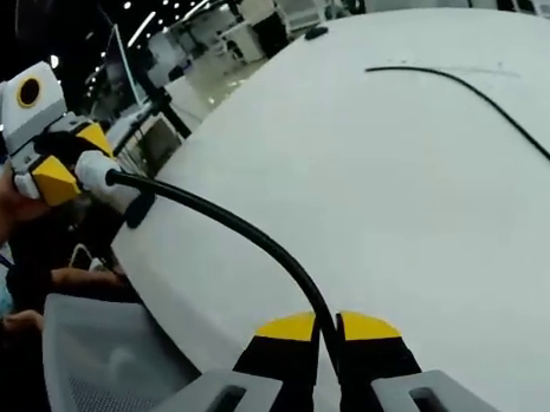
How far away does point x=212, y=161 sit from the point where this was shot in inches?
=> 19 inches.
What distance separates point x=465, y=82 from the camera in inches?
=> 11 inches.
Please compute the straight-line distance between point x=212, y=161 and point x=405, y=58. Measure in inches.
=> 18 inches.
